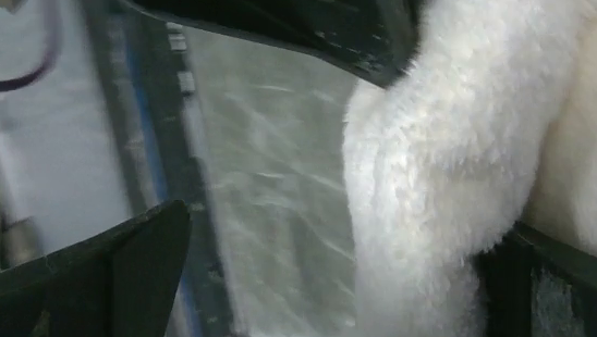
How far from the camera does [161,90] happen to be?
0.924 feet

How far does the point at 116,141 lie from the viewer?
0.346 m

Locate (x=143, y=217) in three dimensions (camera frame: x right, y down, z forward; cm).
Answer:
(-4.0, 1.3, 12.7)

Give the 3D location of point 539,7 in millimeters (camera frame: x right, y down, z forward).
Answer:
(48, -32, 89)

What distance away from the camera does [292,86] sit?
0.199 m

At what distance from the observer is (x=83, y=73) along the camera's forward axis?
36.0cm

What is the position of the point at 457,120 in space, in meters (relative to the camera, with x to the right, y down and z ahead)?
(0.032, -0.010, 0.094)

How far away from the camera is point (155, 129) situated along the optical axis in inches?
11.74

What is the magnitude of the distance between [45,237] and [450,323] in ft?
1.907

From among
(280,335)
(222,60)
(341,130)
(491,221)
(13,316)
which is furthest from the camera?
(280,335)

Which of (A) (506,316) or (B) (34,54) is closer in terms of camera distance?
(A) (506,316)

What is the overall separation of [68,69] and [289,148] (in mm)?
252

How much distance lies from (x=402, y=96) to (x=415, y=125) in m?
0.010

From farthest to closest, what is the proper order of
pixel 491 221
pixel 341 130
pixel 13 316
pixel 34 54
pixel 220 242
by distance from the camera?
pixel 34 54 > pixel 220 242 > pixel 341 130 > pixel 491 221 > pixel 13 316

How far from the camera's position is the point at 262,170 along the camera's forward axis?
0.758 ft

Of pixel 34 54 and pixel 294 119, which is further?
pixel 34 54

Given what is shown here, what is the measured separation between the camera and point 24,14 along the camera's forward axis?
16.79 inches

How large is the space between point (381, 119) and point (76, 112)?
0.343 meters

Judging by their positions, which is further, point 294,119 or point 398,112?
point 294,119

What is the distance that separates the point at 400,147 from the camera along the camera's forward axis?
9.9 cm

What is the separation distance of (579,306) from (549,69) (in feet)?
0.156

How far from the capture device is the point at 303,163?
20.7cm

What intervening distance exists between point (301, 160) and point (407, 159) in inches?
4.43
